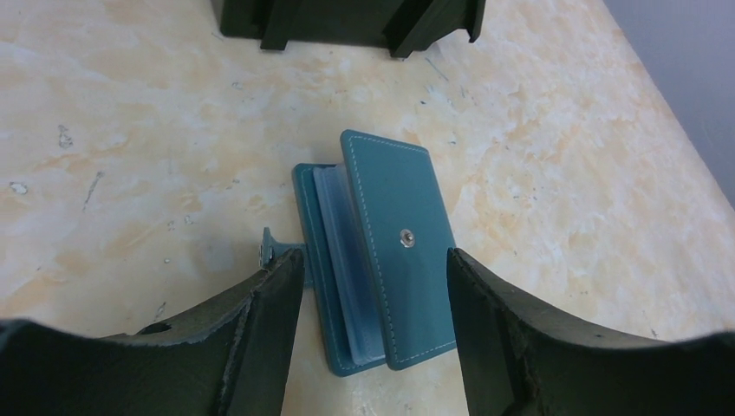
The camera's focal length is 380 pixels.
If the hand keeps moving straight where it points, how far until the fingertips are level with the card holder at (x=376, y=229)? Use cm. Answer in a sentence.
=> The approach-axis offset between the TCP and the card holder at (x=376, y=229) is 1.7 centimetres.
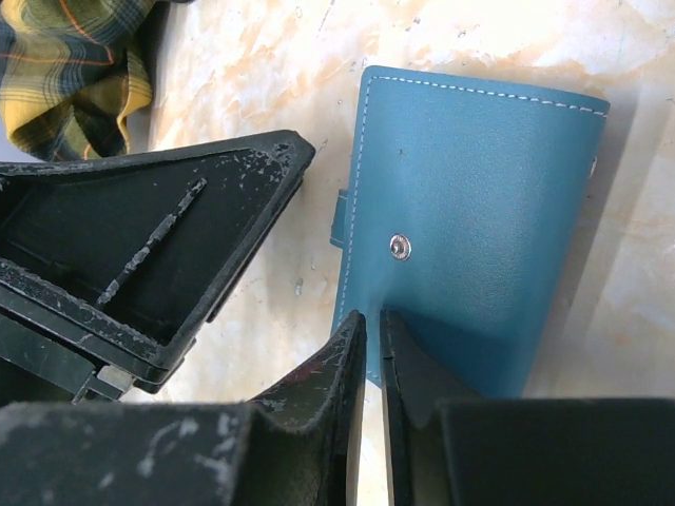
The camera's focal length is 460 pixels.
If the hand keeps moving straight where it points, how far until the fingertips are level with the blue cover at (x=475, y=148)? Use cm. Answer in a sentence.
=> The approach-axis offset between the TCP and the blue cover at (x=475, y=148) is 2.1 centimetres.
